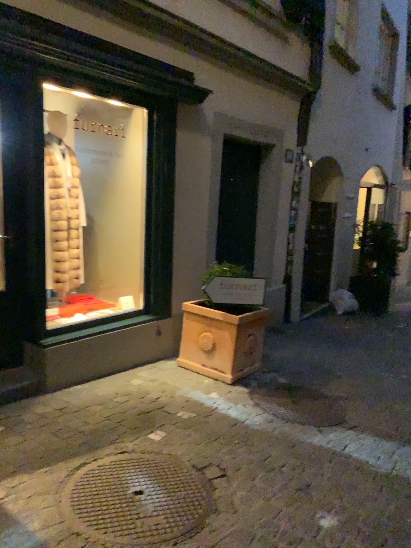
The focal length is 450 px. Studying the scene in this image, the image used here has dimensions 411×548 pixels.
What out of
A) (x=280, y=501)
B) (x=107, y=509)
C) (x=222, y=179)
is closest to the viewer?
(x=107, y=509)

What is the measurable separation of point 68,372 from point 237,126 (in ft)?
9.56

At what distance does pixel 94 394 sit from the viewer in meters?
3.18

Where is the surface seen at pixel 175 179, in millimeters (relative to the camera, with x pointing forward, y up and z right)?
(4090, 793, -262)

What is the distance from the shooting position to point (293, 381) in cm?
385

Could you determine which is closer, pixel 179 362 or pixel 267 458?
pixel 267 458

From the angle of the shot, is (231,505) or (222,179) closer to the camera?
(231,505)

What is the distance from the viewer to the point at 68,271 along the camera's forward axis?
383 centimetres

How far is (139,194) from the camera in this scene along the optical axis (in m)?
3.93

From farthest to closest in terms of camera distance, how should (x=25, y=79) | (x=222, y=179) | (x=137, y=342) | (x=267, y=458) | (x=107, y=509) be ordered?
(x=222, y=179)
(x=137, y=342)
(x=25, y=79)
(x=267, y=458)
(x=107, y=509)

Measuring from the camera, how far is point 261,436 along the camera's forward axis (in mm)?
2781

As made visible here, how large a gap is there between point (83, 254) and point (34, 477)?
2305 mm

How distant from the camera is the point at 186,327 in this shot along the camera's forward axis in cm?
390

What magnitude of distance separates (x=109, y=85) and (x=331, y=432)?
2.80 m

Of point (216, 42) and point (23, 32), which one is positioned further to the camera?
point (216, 42)

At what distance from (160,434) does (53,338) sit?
1103mm

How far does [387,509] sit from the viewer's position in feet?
7.10

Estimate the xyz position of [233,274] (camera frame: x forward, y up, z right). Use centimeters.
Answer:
(378, -5, 24)

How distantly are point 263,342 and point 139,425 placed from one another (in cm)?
243

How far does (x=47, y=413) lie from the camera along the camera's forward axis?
2.84 metres

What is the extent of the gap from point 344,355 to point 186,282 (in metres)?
1.82

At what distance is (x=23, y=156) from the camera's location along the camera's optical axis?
119 inches

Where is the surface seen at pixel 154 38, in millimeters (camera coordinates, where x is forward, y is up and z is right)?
(3578, 1805, -398)
